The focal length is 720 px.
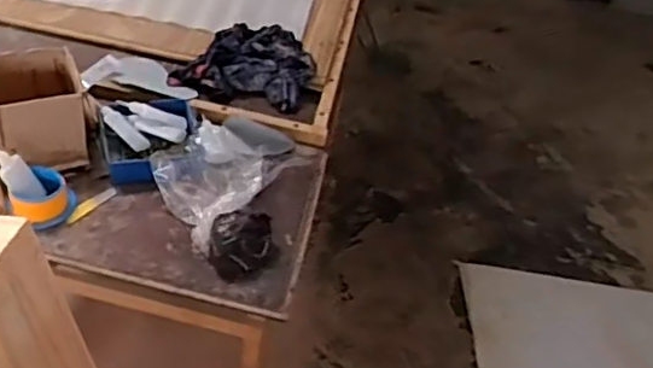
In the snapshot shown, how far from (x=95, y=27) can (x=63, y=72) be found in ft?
0.775

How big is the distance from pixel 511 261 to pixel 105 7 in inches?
51.82

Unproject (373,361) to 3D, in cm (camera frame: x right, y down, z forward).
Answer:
(10.9, 43.1, 178.0)

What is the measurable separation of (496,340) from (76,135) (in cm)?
121.4

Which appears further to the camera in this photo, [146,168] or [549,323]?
[549,323]

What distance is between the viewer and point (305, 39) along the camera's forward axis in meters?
1.312

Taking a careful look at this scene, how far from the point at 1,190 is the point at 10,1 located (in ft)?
1.741

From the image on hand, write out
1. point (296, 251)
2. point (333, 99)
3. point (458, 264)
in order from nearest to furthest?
point (296, 251) → point (333, 99) → point (458, 264)

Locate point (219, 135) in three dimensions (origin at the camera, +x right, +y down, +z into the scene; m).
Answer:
(-0.161, -0.072, 1.060)

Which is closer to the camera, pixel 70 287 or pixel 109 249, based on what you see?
pixel 109 249

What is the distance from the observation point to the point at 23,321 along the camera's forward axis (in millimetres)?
241

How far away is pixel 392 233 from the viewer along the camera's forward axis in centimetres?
209.7

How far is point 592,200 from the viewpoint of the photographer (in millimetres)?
2264

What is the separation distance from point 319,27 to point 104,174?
1.702 feet

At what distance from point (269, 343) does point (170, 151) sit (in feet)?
2.447

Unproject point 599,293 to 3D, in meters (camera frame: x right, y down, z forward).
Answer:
(0.659, 0.271, 1.883)

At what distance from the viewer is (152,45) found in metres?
1.246

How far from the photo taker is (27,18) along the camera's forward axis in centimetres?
125.3

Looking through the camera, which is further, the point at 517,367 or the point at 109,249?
the point at 517,367

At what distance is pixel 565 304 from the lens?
188.6 cm

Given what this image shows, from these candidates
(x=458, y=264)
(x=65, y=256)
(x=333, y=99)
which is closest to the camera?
(x=65, y=256)

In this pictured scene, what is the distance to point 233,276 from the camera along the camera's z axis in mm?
919

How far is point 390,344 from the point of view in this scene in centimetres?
182.4
